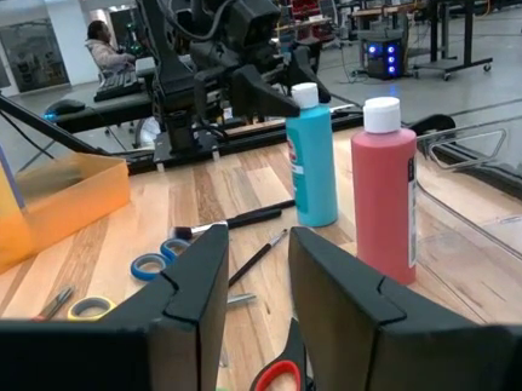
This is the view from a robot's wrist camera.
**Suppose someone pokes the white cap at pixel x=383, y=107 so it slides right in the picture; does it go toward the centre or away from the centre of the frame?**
Away from the centre.

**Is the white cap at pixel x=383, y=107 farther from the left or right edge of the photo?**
Left.

